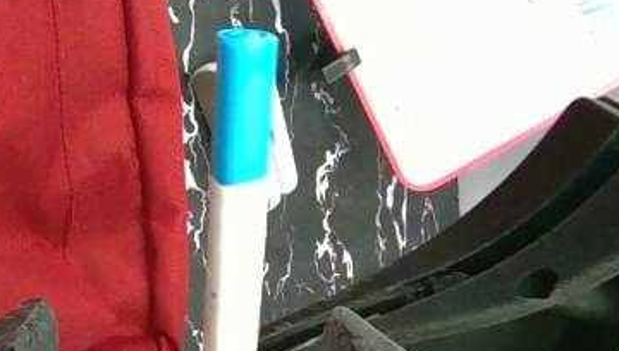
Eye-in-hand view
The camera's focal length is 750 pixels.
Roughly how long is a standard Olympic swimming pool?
50 metres
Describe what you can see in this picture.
A white marker with a blue cap stands out over a black surface with white veins, with red fabric on the left, a white board with a pinkish-red edge at the upper right, and dark gripper parts along the bottom and right.
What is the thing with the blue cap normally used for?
It looks like a marker, which is normally used for writing or drawing.
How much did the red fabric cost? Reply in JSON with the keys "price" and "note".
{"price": null, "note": "The photo doesn't show what the red fabric cost, so I can't tell."}
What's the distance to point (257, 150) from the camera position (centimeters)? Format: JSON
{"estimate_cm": 15.3}
